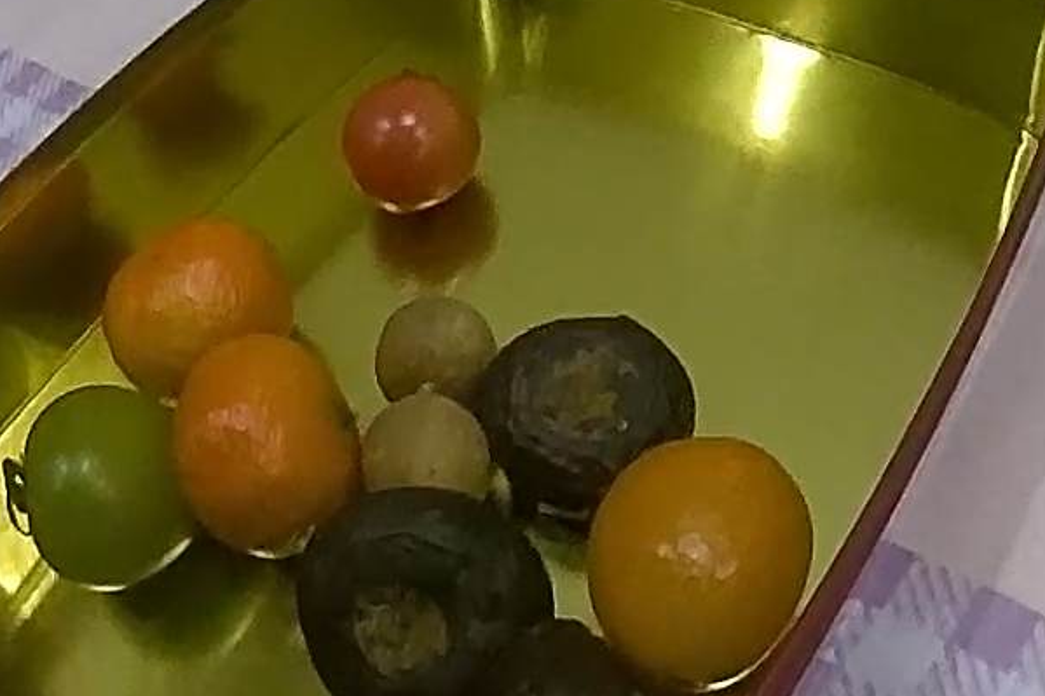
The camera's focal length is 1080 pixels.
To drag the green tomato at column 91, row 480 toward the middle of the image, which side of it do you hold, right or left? right
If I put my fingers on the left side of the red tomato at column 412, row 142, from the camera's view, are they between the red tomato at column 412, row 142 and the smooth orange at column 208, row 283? yes
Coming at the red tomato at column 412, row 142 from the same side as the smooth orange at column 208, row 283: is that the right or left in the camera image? left
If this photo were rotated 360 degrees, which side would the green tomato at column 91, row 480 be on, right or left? left
